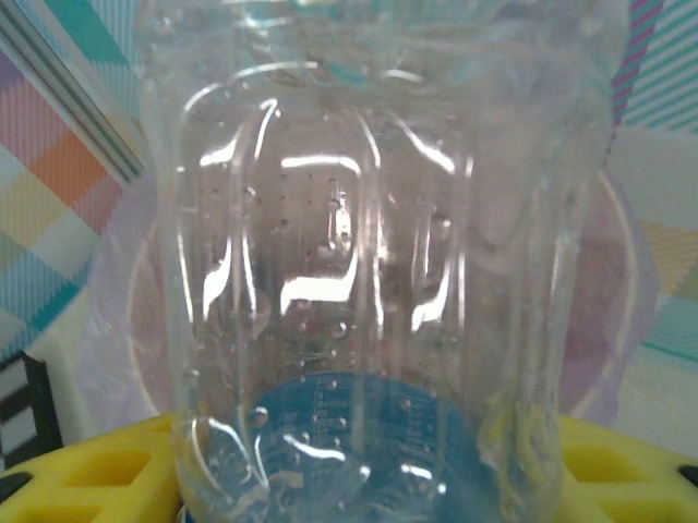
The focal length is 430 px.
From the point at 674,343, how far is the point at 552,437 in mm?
479

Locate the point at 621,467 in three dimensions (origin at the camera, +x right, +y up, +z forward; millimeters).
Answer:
(45, -33, 69)

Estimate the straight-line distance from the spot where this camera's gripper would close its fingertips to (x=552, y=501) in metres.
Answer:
0.042

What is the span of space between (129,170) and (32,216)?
165mm

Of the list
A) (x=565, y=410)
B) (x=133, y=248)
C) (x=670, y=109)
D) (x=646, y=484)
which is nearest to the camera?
(x=646, y=484)

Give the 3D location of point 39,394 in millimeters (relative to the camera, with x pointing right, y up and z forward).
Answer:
(-386, -168, 539)

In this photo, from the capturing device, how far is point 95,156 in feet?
2.289

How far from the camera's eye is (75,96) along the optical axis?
0.622m

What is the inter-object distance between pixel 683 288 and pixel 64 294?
847 millimetres

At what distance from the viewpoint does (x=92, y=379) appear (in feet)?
0.666

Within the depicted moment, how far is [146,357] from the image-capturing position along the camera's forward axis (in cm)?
21.1

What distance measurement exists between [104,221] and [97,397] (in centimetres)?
64.0

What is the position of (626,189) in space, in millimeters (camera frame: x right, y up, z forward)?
(221, 58, 332)

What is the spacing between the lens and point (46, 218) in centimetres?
65.8

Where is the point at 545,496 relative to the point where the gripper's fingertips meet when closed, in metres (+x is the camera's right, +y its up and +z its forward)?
(0.030, -0.001, -0.027)

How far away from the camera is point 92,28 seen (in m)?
0.498

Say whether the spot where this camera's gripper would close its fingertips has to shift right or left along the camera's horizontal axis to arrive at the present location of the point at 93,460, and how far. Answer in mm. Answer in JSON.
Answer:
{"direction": "left", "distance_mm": 43}

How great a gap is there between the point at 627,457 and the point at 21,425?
0.633m

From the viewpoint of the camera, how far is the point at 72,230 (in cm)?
70.0

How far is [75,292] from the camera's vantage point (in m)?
0.735

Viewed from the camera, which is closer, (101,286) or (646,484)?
(646,484)

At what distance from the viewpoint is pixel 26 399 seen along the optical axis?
525 millimetres

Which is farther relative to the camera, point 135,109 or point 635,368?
point 135,109

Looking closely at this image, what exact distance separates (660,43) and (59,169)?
744 millimetres

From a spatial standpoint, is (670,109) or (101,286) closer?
(101,286)

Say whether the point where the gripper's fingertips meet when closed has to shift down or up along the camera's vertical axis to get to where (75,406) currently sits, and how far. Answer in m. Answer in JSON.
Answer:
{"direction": "down", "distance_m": 0.152}

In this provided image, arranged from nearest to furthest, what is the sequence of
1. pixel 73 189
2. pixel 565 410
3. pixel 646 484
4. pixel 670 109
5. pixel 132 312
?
pixel 646 484 < pixel 565 410 < pixel 132 312 < pixel 670 109 < pixel 73 189
